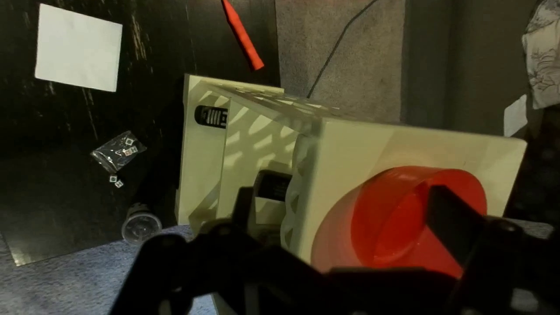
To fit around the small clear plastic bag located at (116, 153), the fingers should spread 0.08 m.
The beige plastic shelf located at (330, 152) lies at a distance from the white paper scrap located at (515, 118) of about 1.95 m.
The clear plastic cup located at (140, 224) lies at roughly 0.80 m from the camera.
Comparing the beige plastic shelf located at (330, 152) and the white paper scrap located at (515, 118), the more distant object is the white paper scrap.
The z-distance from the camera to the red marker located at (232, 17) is 0.89 m.
